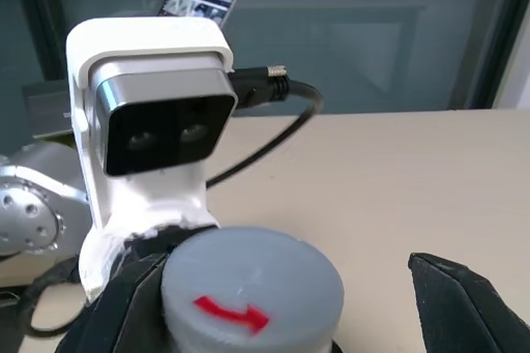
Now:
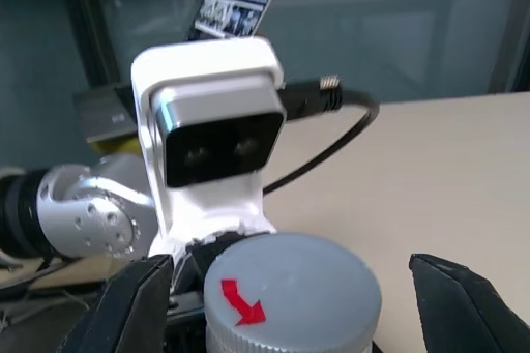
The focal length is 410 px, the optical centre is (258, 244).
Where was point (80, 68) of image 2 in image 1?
[36, 60]
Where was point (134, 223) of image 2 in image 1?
[58, 216]
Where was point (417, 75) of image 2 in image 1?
[382, 85]
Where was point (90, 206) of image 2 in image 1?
[6, 197]
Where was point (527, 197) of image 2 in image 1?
[483, 205]
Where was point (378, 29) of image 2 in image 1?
[344, 37]
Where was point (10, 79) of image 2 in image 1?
out of view
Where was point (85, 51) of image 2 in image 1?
[41, 42]
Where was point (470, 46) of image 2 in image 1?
[432, 59]
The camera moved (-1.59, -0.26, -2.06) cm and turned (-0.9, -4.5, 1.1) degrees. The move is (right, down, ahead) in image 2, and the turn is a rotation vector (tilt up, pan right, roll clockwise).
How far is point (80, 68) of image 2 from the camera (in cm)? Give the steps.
Match in image 1: (36, 60)
Lens distortion: small
With the camera's turn undone = (36, 60) rotated by (0.9, 4.5, -1.1) degrees = (71, 63)
Parallax in x = 71 - 80 = -9 px, too small to triangulate
Depth ≈ 105.8 cm
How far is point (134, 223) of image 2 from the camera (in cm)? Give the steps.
Match in image 1: (58, 216)
Lens distortion: small
With the camera's turn undone = (58, 216) rotated by (0.9, 4.5, -1.1) degrees = (96, 214)
Parallax in x = 96 - 134 = -38 px
Pixels from centre = 96 - 258 = -162 px
Depth = (focal length · move right - pixels from centre · move ahead) / parallax = (410 · (-1.59) - (-162) · (-2.06)) / (-38) = (-651.9 - 333.72) / (-38) = -985.62 / (-38) = 25.9 cm
